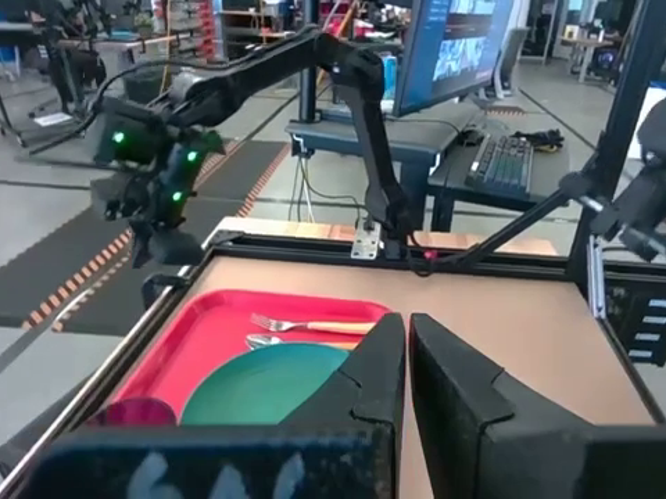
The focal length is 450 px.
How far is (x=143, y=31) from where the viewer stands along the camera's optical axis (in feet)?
18.05

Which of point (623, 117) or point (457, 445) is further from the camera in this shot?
point (623, 117)

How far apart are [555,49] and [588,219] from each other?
5.99 m

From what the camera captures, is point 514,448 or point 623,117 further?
point 623,117

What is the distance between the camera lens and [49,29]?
503.9cm

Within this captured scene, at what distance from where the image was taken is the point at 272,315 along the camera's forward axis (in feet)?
2.59

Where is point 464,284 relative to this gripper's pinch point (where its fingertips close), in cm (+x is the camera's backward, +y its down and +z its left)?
(-74.3, 4.8, -23.6)

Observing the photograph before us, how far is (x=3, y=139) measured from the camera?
5.11 meters

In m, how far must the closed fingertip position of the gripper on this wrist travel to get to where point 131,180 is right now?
0.53

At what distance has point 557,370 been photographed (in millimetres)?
644

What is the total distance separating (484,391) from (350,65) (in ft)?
2.08

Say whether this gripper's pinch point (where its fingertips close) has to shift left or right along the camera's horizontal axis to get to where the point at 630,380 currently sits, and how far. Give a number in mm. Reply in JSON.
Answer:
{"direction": "right", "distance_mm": 415}

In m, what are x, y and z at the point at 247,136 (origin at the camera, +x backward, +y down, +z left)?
(-4.877, -1.202, 0.897)

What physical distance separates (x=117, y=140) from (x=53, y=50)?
18.985 ft

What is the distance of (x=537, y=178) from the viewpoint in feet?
3.70

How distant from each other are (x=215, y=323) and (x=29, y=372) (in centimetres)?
168.0

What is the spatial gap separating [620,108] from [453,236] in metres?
0.41

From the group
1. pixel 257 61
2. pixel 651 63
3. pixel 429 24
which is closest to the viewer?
pixel 257 61

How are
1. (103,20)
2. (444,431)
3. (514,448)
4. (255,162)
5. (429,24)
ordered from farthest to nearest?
1. (103,20)
2. (255,162)
3. (429,24)
4. (444,431)
5. (514,448)

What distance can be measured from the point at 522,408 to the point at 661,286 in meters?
0.97

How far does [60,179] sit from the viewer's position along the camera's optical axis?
4.14 meters

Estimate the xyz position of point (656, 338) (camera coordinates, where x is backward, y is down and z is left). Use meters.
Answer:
(-0.855, 0.182, -0.656)

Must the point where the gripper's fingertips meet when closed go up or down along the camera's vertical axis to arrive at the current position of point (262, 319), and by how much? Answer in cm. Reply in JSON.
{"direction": "down", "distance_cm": 9.9}

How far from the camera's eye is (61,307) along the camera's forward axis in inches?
95.89

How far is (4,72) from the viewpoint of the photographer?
231.85 inches

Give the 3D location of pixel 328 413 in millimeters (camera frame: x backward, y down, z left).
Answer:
(-60, 22, 1)

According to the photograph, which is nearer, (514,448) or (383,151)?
(514,448)
